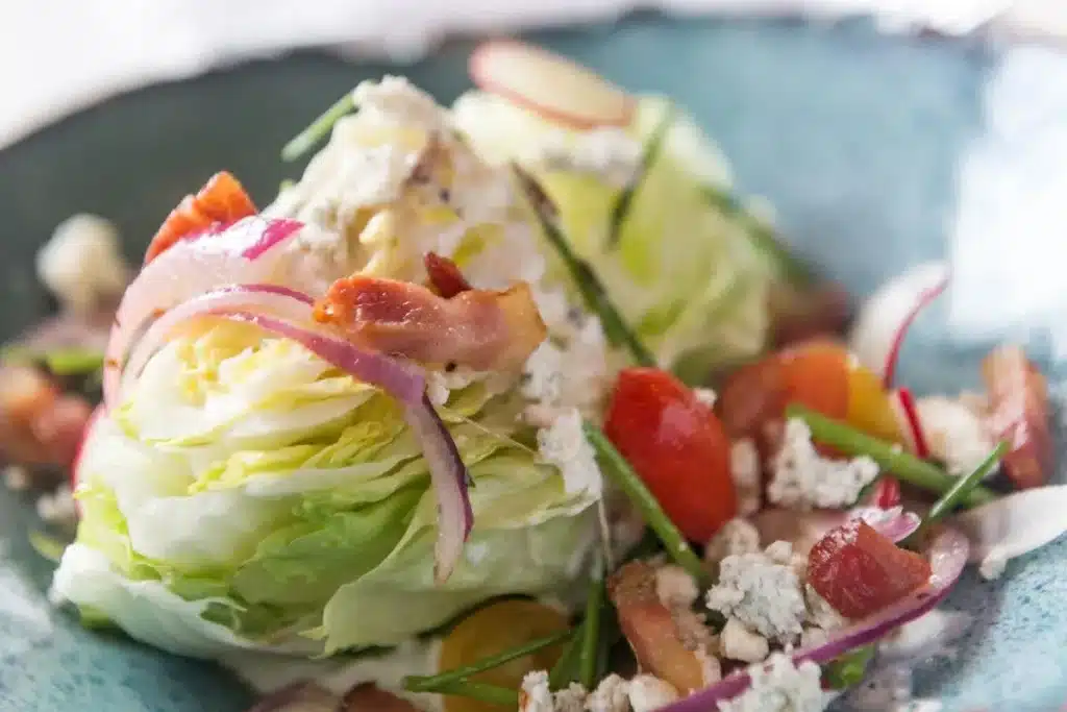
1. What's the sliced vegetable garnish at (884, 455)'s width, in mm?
roughly 4 mm
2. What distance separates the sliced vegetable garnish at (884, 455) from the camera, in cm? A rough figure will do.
Close to 23 cm.
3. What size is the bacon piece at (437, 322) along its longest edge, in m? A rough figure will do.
Roughly 0.03 m.
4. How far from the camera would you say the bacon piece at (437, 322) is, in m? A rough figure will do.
0.21 m from the camera.
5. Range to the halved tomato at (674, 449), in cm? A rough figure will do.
It's 23 cm away.
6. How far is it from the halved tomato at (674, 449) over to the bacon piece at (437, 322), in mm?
Straight line: 44 mm.
